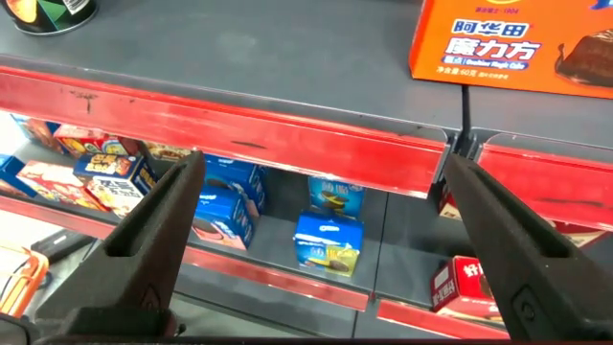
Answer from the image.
**Could you check if the spot at column 485, row 298 is closer to the camera than 31cm? Format: JSON**
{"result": false}

**Could you check if the spot at column 364, row 41 is closer to the camera than 10cm? Format: JSON**
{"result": false}

**Could you check if the spot at column 443, row 204 is closer to the camera than 40cm? Format: JSON**
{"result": false}

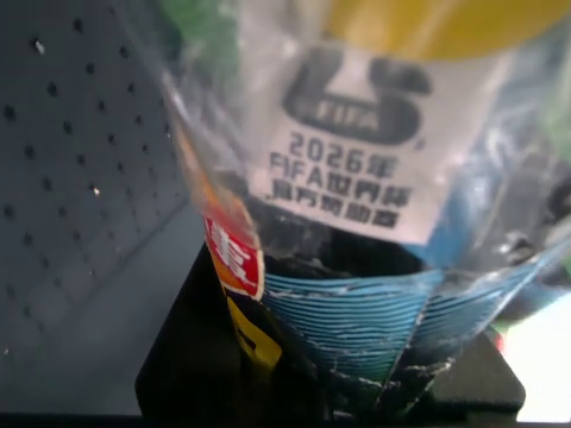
**Could you check if the spot at column 123, row 220 is closer to the camera than 39cm? Format: JSON**
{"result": true}

**Could you check if the spot at column 121, row 168 is closer to the camera than 40cm? Format: JSON**
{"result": true}

**Could you check if the spot at column 54, row 36 is closer to the camera than 7.8cm? Format: JSON**
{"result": false}

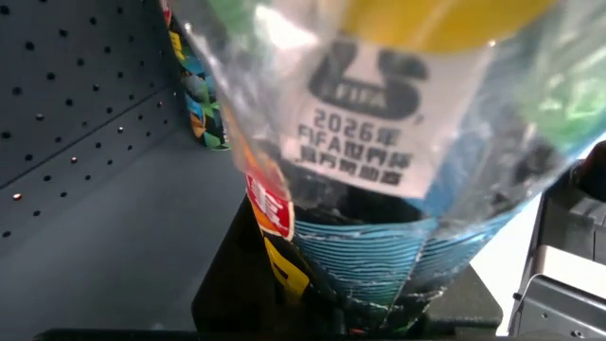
**Could you check if the spot at column 134, row 219 is closer to the camera than 10cm? Format: JSON**
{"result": false}

**Could you check if the spot at column 100, row 208 is closer to the camera than 10cm? Format: JSON**
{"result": false}

**Could you check if the spot at column 143, row 249 is closer to the camera than 20cm? Format: JSON**
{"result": false}

